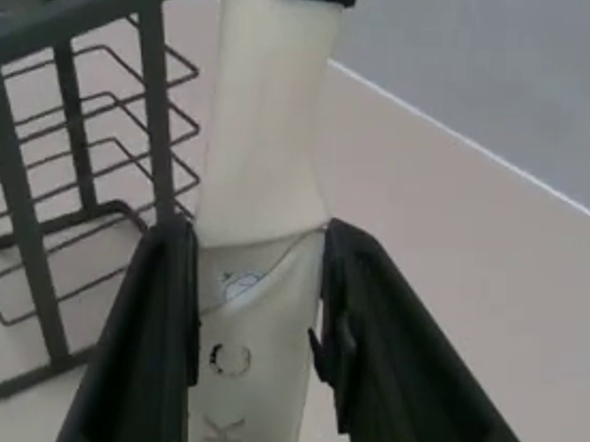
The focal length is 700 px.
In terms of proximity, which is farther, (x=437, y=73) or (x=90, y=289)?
(x=437, y=73)

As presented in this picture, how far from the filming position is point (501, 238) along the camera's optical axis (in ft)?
1.47

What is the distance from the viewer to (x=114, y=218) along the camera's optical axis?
41.6 centimetres

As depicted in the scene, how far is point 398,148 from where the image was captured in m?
0.51

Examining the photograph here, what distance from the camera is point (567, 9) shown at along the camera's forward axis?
1.763 ft

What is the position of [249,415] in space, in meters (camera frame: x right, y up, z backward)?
(-0.008, -0.032, -0.114)

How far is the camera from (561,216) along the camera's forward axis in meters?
0.47

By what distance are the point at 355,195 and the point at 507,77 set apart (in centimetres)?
20.2

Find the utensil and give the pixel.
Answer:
(266, 112)

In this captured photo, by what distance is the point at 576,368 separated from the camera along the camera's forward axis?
375 millimetres

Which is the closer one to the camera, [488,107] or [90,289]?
[90,289]

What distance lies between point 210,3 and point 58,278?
0.38 m

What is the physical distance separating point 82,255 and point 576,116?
380 millimetres

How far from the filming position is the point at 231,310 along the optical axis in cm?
10.8

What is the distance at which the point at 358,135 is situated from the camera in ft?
1.71

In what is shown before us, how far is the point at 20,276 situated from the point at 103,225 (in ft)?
0.19

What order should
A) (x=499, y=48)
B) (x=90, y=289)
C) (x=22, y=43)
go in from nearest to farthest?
(x=22, y=43)
(x=90, y=289)
(x=499, y=48)

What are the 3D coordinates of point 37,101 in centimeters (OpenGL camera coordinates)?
(-19.3, 8.9, -50.5)
